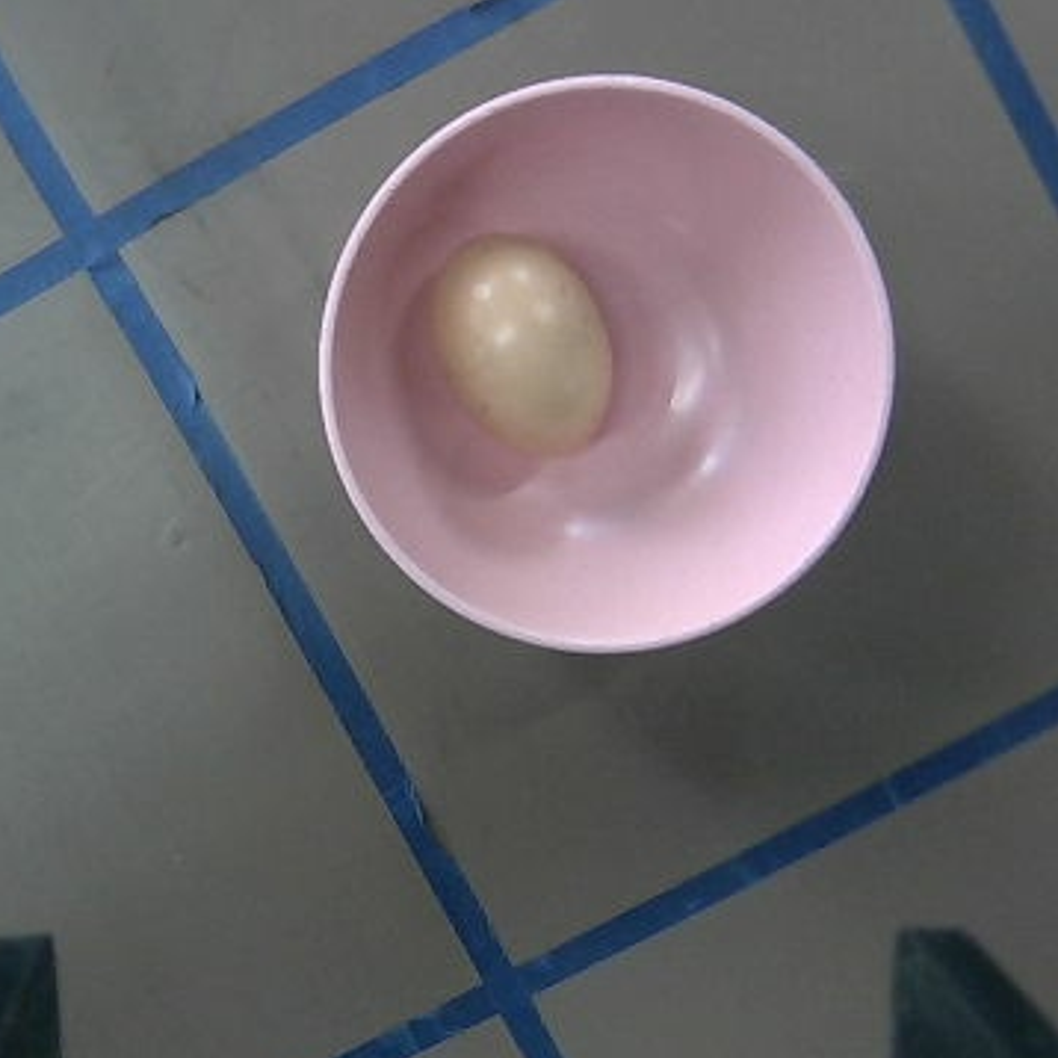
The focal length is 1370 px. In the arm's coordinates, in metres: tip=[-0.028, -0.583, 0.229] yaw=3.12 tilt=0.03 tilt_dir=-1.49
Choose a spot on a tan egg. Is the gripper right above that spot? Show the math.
Tan egg: pixel (518, 323)
Spot straight below the gripper: (407, 622)
Error right in the picture ~ 0.027 m
Error up in the picture ~ 0.083 m
Picture right, in the arm's axes = (cos(yaw), sin(yaw)) = (cos(3.12), sin(3.12)) = (-1.000, 0.022)
Picture up, in the arm's axes = (-sin(yaw), cos(yaw)) = (-0.022, -1.000)
Move = error right * picture right + error up * picture up = 0.027 * (-1.000, 0.022) + 0.083 * (-0.022, -1.000) = (-0.029, -0.082) m
New position = tip + move = (-0.028, -0.583) + (-0.029, -0.082) = (-0.057, -0.665) m
Length of the move = sqrt((-0.029)**2 + (-0.082)**2) = 0.087 m
Lined up (within 0.02 m)? 0.087 >= 0.02, so no
